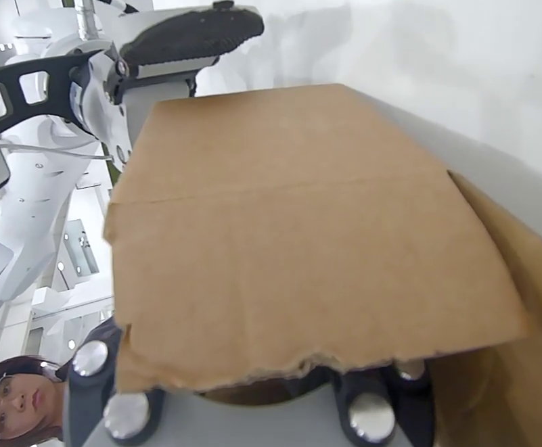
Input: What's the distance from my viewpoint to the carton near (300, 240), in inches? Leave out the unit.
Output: 2.6
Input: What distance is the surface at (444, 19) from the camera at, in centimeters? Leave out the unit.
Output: 7.8
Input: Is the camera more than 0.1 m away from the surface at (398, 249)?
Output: No
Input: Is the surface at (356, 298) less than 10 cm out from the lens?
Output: Yes
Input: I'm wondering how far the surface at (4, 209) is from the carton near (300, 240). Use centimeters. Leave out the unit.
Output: 38.3
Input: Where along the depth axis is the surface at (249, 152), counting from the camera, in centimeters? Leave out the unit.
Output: 8.6
